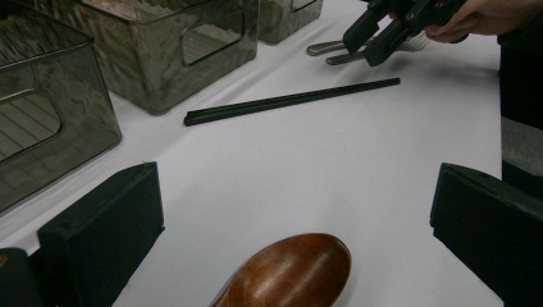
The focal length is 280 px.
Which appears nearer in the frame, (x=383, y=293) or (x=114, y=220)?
(x=114, y=220)

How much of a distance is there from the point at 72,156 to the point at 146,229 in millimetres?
140

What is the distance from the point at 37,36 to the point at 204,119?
12.8cm

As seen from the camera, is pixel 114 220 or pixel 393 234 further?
pixel 393 234

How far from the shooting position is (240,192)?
0.19 metres

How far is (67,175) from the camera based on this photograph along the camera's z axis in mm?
184

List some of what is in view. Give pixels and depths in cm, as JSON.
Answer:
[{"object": "brown wooden spoon bowl", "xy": [291, 271], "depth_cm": 13.7}]

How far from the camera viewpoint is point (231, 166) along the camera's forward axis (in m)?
0.20

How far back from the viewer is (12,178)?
0.509ft

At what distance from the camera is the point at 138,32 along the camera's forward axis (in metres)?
0.19

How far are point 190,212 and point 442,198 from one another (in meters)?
0.14

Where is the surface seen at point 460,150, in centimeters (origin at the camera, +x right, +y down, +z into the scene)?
(16.8, -0.3, 24.5)

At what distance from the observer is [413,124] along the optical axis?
265 millimetres

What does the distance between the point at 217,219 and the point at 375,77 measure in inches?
9.79

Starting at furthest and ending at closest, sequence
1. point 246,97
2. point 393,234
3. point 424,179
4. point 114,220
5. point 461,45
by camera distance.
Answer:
point 461,45, point 246,97, point 424,179, point 393,234, point 114,220

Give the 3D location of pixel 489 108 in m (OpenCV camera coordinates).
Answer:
(0.237, -0.050, 0.299)

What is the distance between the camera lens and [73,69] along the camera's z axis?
157 millimetres

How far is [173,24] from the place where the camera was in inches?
7.92
